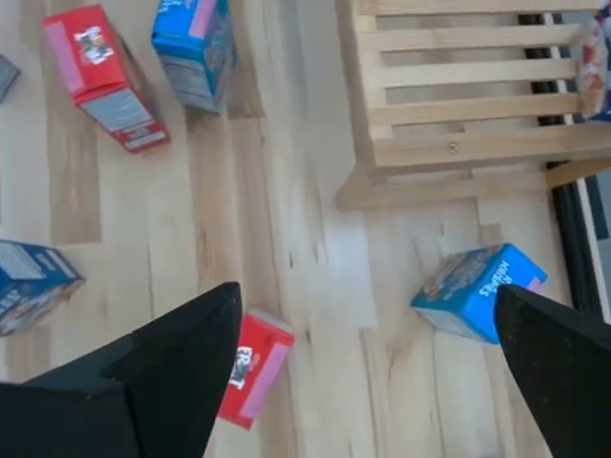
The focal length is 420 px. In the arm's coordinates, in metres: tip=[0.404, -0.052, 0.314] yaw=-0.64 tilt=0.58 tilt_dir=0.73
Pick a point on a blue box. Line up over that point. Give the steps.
Blue box: at (479, 295)
Where the gripper would land: (299, 316)
Offset right in the image ≈ 0.137 m
Offset up in the image ≈ 0.016 m
Image right, in the arm's axes = (cos(yaw), sin(yaw)) = (cos(-0.64), sin(-0.64)) = (0.802, -0.597)
Image up, in the arm's axes = (-sin(yaw), cos(yaw)) = (0.597, 0.802)
Move = offset right × image right + offset up × image up = 0.137 × (0.802, -0.597) + 0.016 × (0.597, 0.802) = (0.119, -0.069) m
New position = tip + move = (0.404, -0.052) + (0.119, -0.069) = (0.523, -0.121) m
Distance to move = √(0.119² + (-0.069)²) = 0.138 m
Lined up to begin with (within 0.02 m)? 0.138 ≥ 0.02, so no
